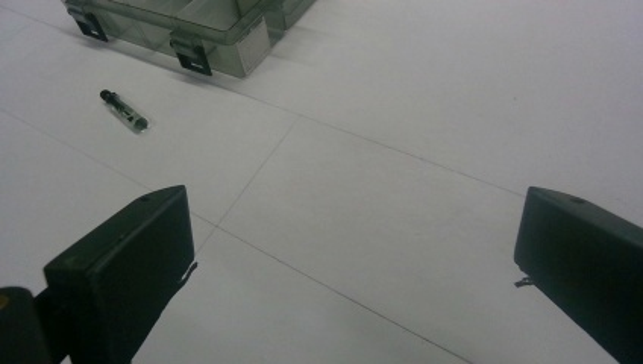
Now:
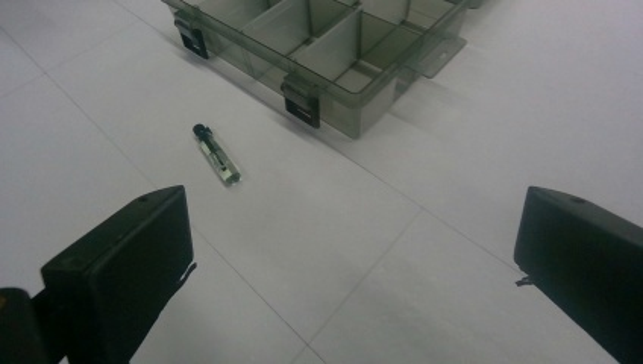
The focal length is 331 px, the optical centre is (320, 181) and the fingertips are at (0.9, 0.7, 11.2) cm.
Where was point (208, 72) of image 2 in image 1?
[110, 52]
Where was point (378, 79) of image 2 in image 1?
[244, 19]
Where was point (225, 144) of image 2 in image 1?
[132, 103]
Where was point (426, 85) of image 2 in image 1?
[299, 32]
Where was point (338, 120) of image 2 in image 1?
[227, 66]
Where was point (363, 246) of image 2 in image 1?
[255, 150]
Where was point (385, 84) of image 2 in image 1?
[254, 24]
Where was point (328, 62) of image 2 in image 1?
[210, 21]
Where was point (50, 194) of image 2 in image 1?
out of view
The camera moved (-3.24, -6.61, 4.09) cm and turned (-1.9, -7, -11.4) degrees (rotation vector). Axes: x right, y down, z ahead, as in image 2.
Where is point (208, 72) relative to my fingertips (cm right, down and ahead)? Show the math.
Same point in image 1: (110, 52)
Lens distortion: small
With the camera's turn undone = (110, 52) rotated by (1.9, 7, 11.4) degrees = (188, 14)
Parallax in y = 14 − 72 = -58 px
Pixels from centre = 14 − 181 = -167 px
Depth = (focal length × move down − pixels from centre × move ahead) / parallax = (331 × (-6.61) − (-167) × 4.09) / (-58) = (-2187.91 − (-683.03)) / (-58) = -1504.88 / (-58) = 25.9 cm
Right of the camera ≈ -8.9 cm
Down from the camera ≈ -8.7 cm
Offset = (right, down, depth) − fingertips = (-8.9, -8.7, 25.9) − (0.9, 0.7, 11.2) = (-9.8, -9.4, 14.7) cm
Is that point where the fingertips would close? no
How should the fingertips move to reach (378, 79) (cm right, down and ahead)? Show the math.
Same point in image 1: (244, 19)
Lens distortion: small
With the camera's turn undone = (244, 19) rotated by (1.9, 7, 11.4) degrees = (319, 0)
Parallax in y = 0 − 79 = -79 px
Pixels from centre = 0 − 181 = -181 px
Depth = (focal length × move down − pixels from centre × move ahead) / parallax = (331 × (-6.61) − (-181) × 4.09) / (-79) = (-2187.91 − (-740.29)) / (-79) = -1447.62 / (-79) = 18.3 cm
Right of the camera = (x − centre x) × depth / focal length = (378 − 320) × 18.3 / 331 = 3.2 cm
Down from the camera = (y − centre y) × depth / focal length = (79 − 181) × 18.3 / 331 = -5.6 cm
Offset = (right, down, depth) − fingertips = (3.2, -5.6, 18.3) − (0.9, 0.7, 11.2) = (2.3, -6.3, 7.1) cm
Is that point where the fingertips would close? no
